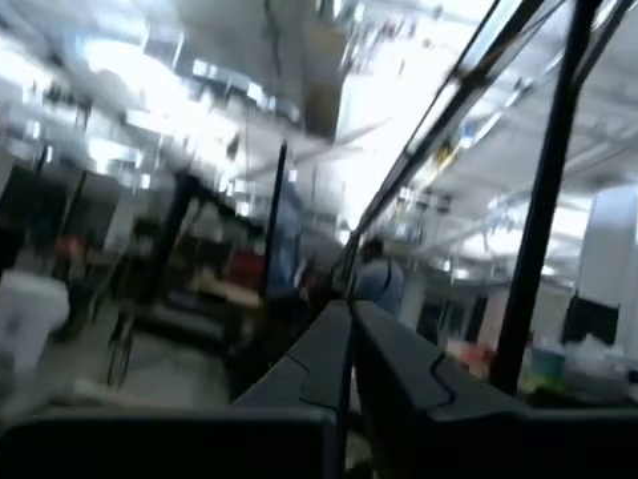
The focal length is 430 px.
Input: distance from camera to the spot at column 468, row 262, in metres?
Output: Looks like 4.469 metres.
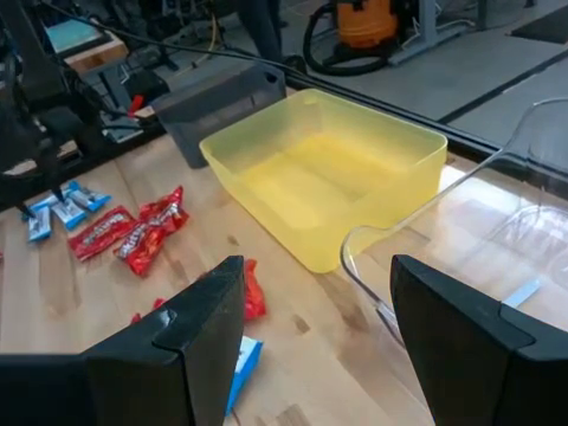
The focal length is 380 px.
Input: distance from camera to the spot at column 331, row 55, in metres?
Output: Looks like 2.480 metres.
